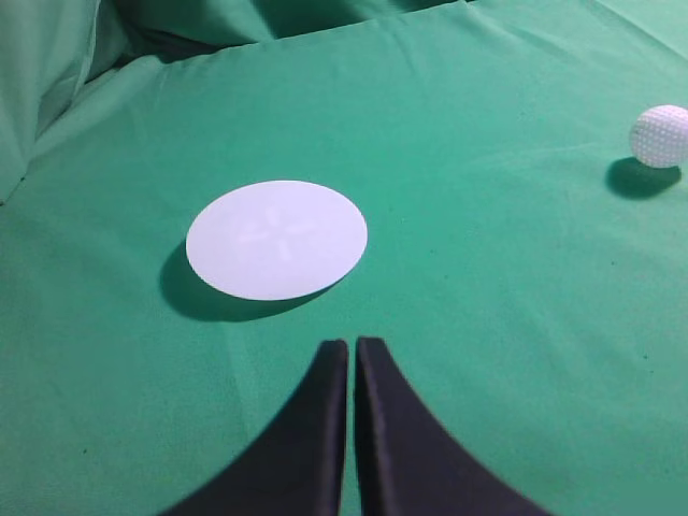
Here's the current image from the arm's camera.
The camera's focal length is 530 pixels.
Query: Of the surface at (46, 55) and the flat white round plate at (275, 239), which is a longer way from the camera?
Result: Farther: the surface at (46, 55)
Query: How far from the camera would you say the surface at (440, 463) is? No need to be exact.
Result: The surface at (440, 463) sits about 0.07 m away.
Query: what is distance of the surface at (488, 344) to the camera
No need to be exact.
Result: Around 0.27 m.
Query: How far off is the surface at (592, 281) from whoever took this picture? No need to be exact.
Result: It's 0.29 m away.
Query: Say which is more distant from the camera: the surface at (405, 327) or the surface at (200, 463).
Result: The surface at (405, 327).
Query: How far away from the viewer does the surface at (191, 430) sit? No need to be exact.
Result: The depth is 0.25 m.
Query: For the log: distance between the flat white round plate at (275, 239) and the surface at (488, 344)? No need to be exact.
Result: Roughly 0.15 m.
